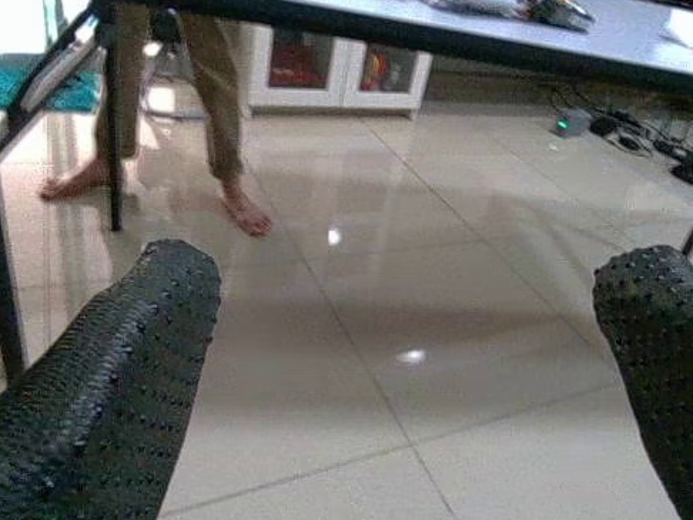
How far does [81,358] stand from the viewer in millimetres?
66

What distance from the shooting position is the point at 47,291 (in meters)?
1.12

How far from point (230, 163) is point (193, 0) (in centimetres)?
89.9

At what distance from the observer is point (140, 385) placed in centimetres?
7.3

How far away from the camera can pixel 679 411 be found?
0.07 metres

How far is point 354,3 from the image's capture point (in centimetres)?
54.2

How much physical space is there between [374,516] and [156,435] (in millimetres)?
873

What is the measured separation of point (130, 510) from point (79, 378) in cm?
1.7

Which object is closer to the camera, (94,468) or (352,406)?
(94,468)

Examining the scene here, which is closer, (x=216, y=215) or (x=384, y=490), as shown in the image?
(x=384, y=490)

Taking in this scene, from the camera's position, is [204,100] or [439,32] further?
[204,100]

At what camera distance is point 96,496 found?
0.208 feet

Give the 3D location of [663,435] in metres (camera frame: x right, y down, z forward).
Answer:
(0.043, 0.024, 0.077)

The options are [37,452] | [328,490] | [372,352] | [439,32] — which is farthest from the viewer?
[372,352]

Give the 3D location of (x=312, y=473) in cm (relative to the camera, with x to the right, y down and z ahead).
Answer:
(-5.0, 32.7, 91.2)

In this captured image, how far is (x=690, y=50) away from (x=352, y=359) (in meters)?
0.75

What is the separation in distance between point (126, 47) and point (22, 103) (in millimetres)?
615

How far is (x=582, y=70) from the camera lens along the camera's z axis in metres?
0.59

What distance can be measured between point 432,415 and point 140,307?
1011mm

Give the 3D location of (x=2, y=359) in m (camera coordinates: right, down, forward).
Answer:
(-0.442, 0.127, 0.773)

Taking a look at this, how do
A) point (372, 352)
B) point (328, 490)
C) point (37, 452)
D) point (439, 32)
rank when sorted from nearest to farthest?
point (37, 452), point (439, 32), point (328, 490), point (372, 352)

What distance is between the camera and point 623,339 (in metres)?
0.09

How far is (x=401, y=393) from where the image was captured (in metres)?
1.06
